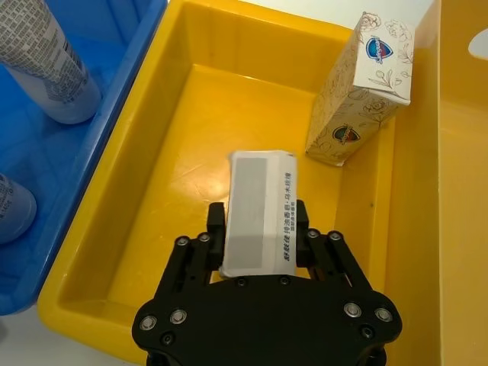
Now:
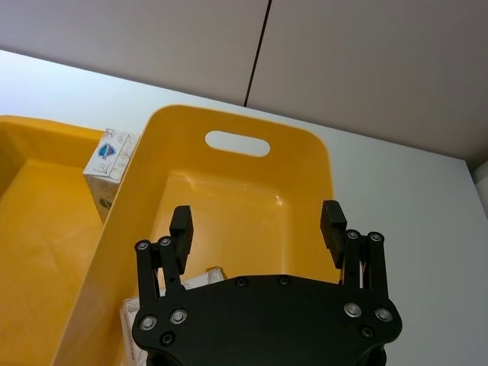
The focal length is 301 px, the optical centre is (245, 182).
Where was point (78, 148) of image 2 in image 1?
[281, 47]
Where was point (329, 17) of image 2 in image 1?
out of view
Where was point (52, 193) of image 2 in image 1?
[233, 113]
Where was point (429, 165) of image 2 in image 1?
out of view
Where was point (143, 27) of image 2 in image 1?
out of view
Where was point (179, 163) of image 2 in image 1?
hidden
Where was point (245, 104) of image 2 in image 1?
out of view
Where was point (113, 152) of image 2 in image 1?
[388, 51]
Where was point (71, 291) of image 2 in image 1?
hidden
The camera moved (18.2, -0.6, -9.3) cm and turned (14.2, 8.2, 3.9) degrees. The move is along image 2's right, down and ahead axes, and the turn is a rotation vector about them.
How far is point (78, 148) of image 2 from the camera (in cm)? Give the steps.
In image 1: (281, 47)
Lens distortion: small
Corrected for the turn = (281, 47) rotated by (-14.2, -8.2, -3.9) degrees = (230, 129)
Disparity in x = 230 − 78 = 152 px
Pixels from centre = 230 − 245 = -15 px
Depth = (focal length × move right − pixels from centre × move ahead) ÷ disparity = (301 × 18.2 − (-15) × (-9.3)) ÷ 152 = (5478.2 − 139.5) ÷ 152 = 5338.7 ÷ 152 = 35.1 cm
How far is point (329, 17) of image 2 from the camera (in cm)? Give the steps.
In image 1: out of view, so can't triangulate
Estimated depth ≈ 36.6 cm
